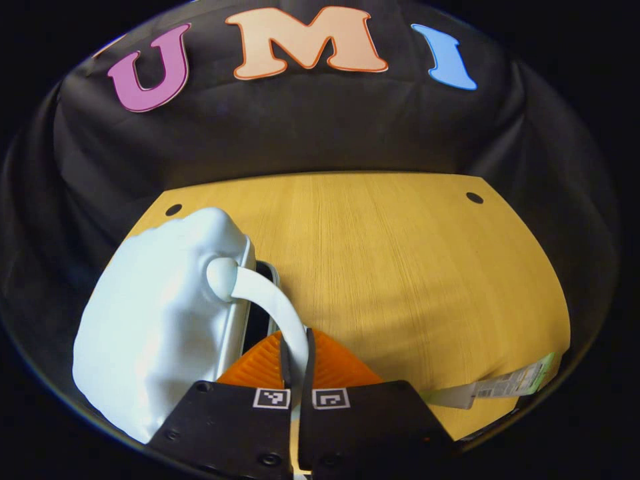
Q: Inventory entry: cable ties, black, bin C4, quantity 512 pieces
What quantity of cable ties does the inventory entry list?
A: The entry lists 512 pieces.
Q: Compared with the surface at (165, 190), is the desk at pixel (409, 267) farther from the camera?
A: no
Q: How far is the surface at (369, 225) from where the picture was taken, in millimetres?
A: 413
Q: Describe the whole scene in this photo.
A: A gripper with orange fingers and a black base reaches over a yellow wooden table, with a curved pale handle between its fingers. The handle is attached to a bulky, pale bluish-white object on the left. Behind the table, a black cloth backdrop carries the colourful letters U, M and I.
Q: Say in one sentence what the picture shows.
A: The picture shows a gripper at a pale handle on a bulky whitish object, over a wooden table in front of a black backdrop with big letters.
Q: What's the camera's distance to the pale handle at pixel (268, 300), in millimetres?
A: 124
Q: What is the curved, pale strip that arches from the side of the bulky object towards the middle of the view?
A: It is a handle.
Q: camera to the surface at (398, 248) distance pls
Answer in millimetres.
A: 365
